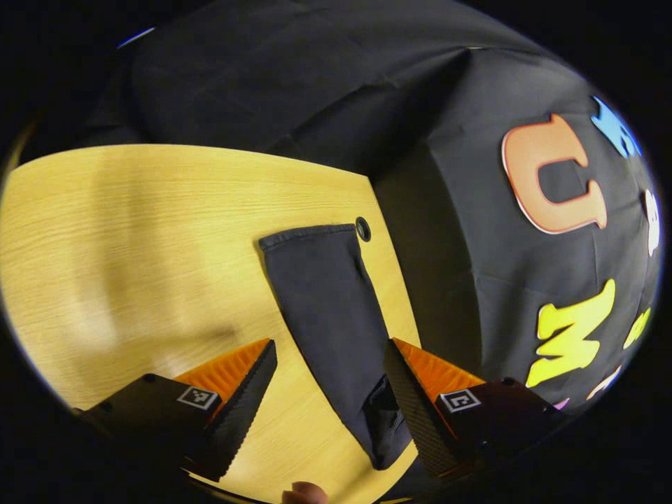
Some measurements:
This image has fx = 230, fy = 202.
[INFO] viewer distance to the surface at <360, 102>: 0.441 meters
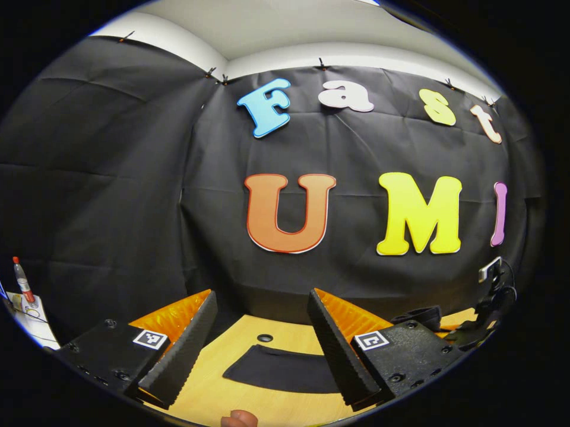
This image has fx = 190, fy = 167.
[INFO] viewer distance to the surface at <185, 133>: 0.654 meters
